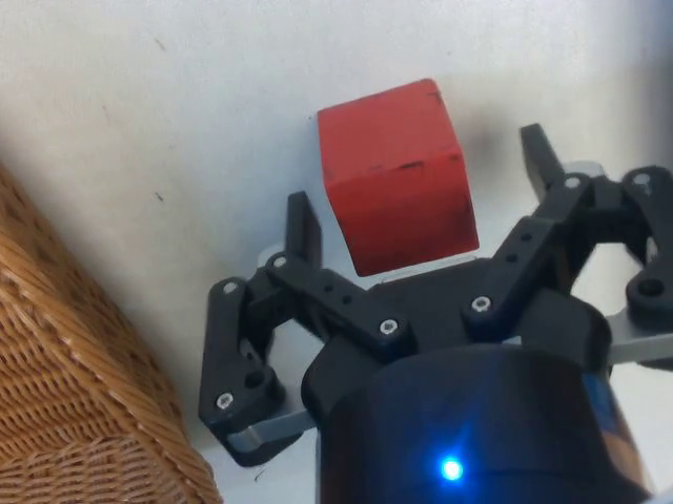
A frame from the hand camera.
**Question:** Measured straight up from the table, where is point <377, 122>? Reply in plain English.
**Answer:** It's 0.021 m up.

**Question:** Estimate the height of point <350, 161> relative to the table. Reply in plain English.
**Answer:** It's 0.041 m up.

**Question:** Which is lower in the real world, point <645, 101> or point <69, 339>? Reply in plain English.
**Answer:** Point <645, 101> is lower.

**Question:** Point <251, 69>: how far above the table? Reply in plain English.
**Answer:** Its height is 0.000 m.

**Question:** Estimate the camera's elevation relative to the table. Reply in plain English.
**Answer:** The camera is at 0.227 m.

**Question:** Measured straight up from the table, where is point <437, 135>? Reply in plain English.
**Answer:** Its height is 0.039 m.

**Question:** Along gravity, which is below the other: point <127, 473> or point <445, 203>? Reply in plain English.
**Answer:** Point <127, 473> is lower.

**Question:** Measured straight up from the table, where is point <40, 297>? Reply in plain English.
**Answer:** It's 0.063 m up.

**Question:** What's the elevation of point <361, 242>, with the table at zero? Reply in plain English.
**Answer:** It's 0.052 m up.

